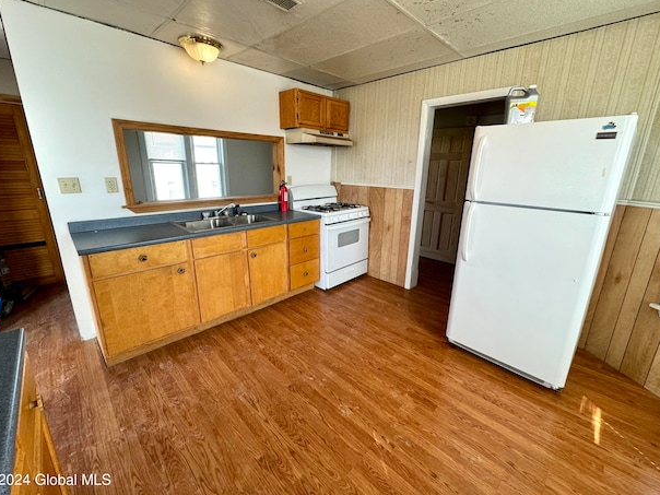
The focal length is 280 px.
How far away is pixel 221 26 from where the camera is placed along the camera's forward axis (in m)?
2.04

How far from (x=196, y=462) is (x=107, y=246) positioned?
1.37 metres

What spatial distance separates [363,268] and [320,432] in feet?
7.42

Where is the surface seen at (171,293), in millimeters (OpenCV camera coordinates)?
(-1209, 348, 2194)

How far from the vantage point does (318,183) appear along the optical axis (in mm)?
3759

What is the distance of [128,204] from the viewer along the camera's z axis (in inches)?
92.7

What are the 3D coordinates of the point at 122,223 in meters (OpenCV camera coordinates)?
(-1.70, -0.20, 2.36)

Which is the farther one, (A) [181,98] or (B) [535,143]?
(A) [181,98]

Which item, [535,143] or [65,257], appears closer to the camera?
[535,143]

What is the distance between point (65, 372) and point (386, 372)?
2.24 m

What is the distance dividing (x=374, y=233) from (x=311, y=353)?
5.98 feet

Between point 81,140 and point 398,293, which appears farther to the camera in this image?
point 398,293

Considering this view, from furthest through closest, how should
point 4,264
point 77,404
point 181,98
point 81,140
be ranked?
point 4,264
point 181,98
point 81,140
point 77,404

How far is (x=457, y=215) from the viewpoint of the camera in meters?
4.09

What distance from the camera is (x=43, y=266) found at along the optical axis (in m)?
3.33

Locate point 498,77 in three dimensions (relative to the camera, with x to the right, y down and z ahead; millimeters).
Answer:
(1441, -1454, 2351)

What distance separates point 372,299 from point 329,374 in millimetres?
1215

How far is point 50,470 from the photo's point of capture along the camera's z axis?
3.06ft

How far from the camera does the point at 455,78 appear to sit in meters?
2.60

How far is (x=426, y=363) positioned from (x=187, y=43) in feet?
10.1

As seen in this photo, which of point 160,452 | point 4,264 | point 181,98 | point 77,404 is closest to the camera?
point 160,452

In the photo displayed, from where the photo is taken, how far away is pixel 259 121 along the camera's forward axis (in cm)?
302

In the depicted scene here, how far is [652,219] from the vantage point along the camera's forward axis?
1826mm
